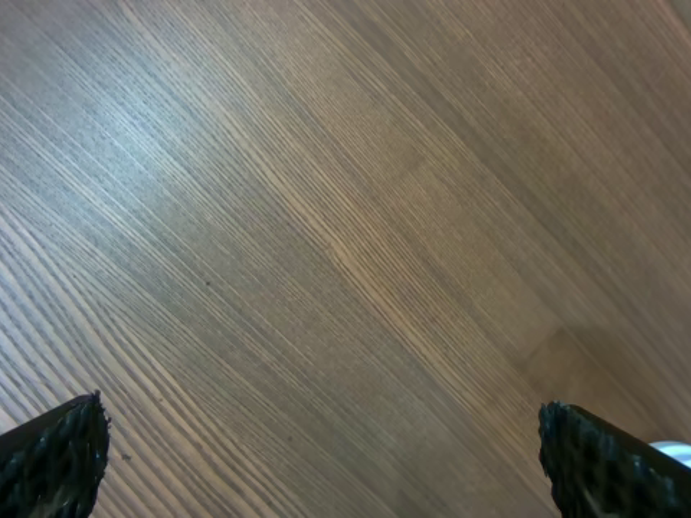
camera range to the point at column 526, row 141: 363 millimetres
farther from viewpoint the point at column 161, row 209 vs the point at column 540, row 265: The point at column 540, row 265
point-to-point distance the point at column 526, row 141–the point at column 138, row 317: 304 millimetres
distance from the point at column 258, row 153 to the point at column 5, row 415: 210 millimetres
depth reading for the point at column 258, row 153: 303 millimetres
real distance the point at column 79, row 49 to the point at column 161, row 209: 108 millimetres
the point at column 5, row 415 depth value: 252 millimetres
